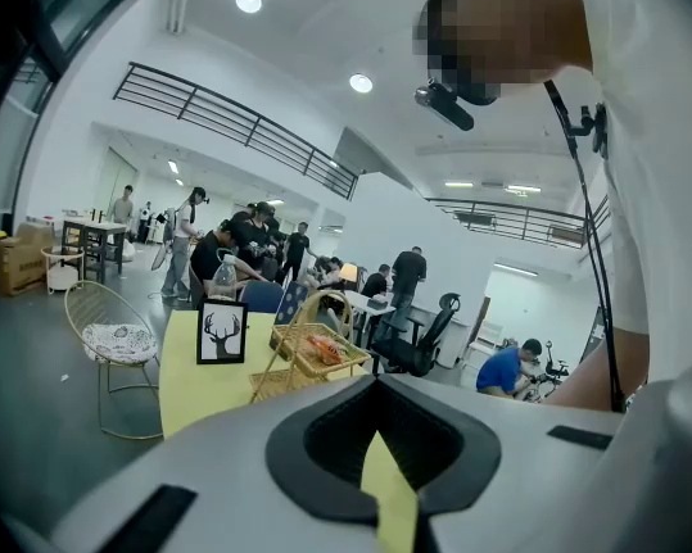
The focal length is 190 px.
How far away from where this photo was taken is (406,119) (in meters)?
4.58

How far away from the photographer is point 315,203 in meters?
4.76

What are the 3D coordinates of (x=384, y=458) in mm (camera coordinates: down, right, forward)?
(433, 78, 348)

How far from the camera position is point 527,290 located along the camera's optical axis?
3.90 meters

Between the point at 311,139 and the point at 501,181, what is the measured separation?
6.41 metres

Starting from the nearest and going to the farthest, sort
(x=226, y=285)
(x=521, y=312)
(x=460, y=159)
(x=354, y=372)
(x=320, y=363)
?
(x=320, y=363), (x=226, y=285), (x=354, y=372), (x=521, y=312), (x=460, y=159)

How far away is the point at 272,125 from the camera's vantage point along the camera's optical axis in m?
3.55

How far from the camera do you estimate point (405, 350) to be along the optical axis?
69.34 inches

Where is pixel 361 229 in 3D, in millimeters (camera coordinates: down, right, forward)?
(-1172, 366, 4706)

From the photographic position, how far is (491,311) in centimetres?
449.2

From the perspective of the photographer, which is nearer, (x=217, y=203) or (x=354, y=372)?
(x=354, y=372)

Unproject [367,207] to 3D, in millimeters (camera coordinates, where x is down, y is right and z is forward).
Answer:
(-1730, 517, 4679)

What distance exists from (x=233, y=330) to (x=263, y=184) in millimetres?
4519

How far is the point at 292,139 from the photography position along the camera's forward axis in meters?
4.05

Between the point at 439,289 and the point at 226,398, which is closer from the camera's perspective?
the point at 226,398

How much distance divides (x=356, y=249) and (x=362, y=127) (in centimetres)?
370.0

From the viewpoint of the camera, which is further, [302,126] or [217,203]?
[217,203]

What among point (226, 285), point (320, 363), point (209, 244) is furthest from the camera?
point (209, 244)

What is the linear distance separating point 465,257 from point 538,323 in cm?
338.3

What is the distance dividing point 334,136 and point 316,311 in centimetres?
555.7

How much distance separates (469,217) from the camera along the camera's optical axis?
448.2 centimetres

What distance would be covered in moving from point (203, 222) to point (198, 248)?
268.52 inches

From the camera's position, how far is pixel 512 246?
142.17 inches
